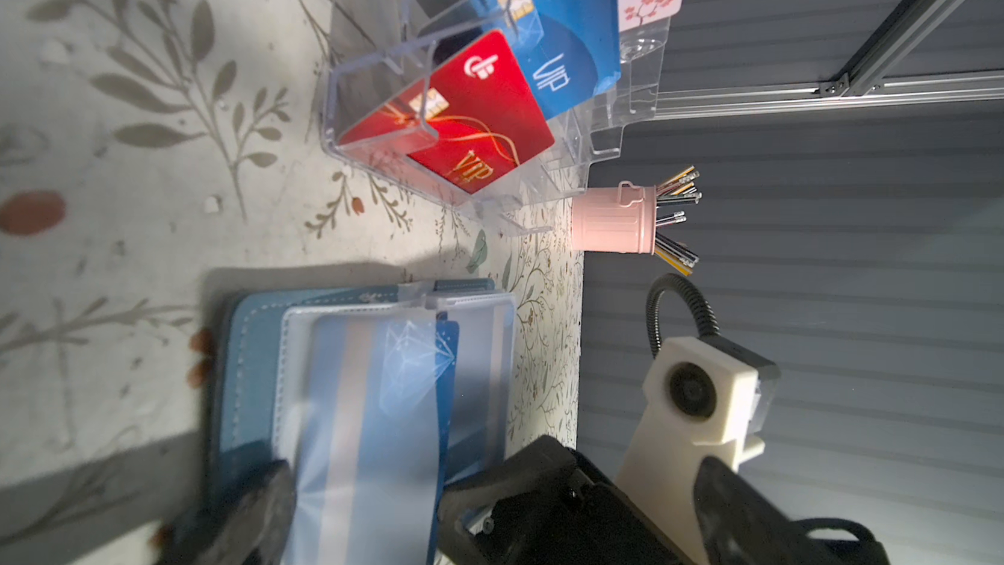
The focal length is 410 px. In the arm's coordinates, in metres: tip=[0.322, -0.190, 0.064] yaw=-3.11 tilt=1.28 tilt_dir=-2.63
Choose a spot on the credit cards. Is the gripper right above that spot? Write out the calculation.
Credit cards: pixel (413, 376)
Where the gripper would land: (345, 457)
Error right in the image ~ 0.023 m
Error up in the image ~ 0.014 m
Image right, in the arm's axes = (cos(yaw), sin(yaw)) = (cos(-3.11), sin(-3.11)) = (-1.000, -0.032)
Image up, in the arm's axes = (-sin(yaw), cos(yaw)) = (0.032, -1.000)
Move = error right * image right + error up * image up = 0.023 * (-1.000, -0.032) + 0.014 * (0.032, -1.000) = (-0.023, -0.015) m
Target = tip + move = (0.322, -0.190) + (-0.023, -0.015) = (0.299, -0.205) m
Length of the move = sqrt((-0.023)**2 + (-0.015)**2) = 0.027 m
Lined up (within 0.02 m)? 0.027 >= 0.02, so no
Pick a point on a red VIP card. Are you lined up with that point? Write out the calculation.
Red VIP card: pixel (464, 120)
Where the gripper would land: (345, 457)
Error right in the image ~ 0.035 m
Error up in the image ~ 0.090 m
Image right, in the arm's axes = (cos(yaw), sin(yaw)) = (cos(-3.11), sin(-3.11)) = (-1.000, -0.032)
Image up, in the arm's axes = (-sin(yaw), cos(yaw)) = (0.032, -1.000)
Move = error right * image right + error up * image up = 0.035 * (-1.000, -0.032) + 0.090 * (0.032, -1.000) = (-0.032, -0.091) m
Target = tip + move = (0.322, -0.190) + (-0.032, -0.091) = (0.290, -0.281) m
Length of the move = sqrt((-0.032)**2 + (-0.091)**2) = 0.096 m
Lined up (within 0.02 m)? 0.096 >= 0.02, so no
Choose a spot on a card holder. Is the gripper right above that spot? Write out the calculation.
Card holder: pixel (251, 327)
Where the gripper would land: (345, 457)
Error right in the image ~ -0.023 m
Error up in the image ~ 0.036 m
Image right, in the arm's axes = (cos(yaw), sin(yaw)) = (cos(-3.11), sin(-3.11)) = (-1.000, -0.032)
Image up, in the arm's axes = (-sin(yaw), cos(yaw)) = (0.032, -1.000)
Move = error right * image right + error up * image up = -0.023 * (-1.000, -0.032) + 0.036 * (0.032, -1.000) = (0.024, -0.035) m
Target = tip + move = (0.322, -0.190) + (0.024, -0.035) = (0.346, -0.225) m
Length of the move = sqrt(0.024**2 + (-0.035)**2) = 0.042 m
Lined up (within 0.02 m)? 0.042 >= 0.02, so no
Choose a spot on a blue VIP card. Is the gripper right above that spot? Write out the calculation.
Blue VIP card: pixel (557, 32)
Where the gripper would land: (345, 457)
Error right in the image ~ 0.043 m
Error up in the image ~ 0.117 m
Image right, in the arm's axes = (cos(yaw), sin(yaw)) = (cos(-3.11), sin(-3.11)) = (-1.000, -0.032)
Image up, in the arm's axes = (-sin(yaw), cos(yaw)) = (0.032, -1.000)
Move = error right * image right + error up * image up = 0.043 * (-1.000, -0.032) + 0.117 * (0.032, -1.000) = (-0.039, -0.118) m
Target = tip + move = (0.322, -0.190) + (-0.039, -0.118) = (0.283, -0.308) m
Length of the move = sqrt((-0.039)**2 + (-0.118)**2) = 0.124 m
Lined up (within 0.02 m)? 0.124 >= 0.02, so no
